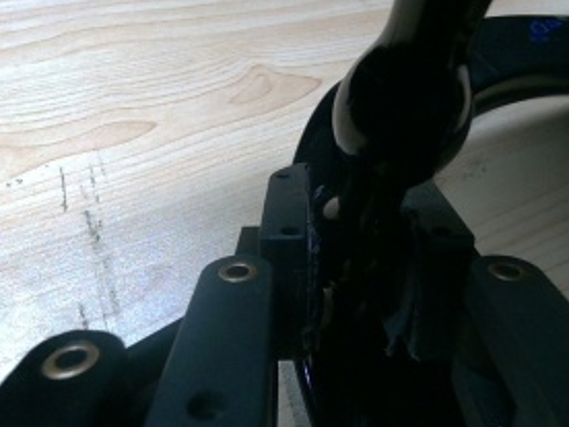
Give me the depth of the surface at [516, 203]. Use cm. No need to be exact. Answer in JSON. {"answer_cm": 15}
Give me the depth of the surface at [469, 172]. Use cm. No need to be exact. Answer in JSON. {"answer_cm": 16}
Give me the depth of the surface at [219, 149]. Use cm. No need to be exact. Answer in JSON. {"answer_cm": 15}
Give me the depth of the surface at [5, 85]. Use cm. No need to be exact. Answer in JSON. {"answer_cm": 16}
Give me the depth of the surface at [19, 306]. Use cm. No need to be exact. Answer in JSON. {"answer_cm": 12}
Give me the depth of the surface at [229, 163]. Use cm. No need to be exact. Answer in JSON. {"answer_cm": 15}
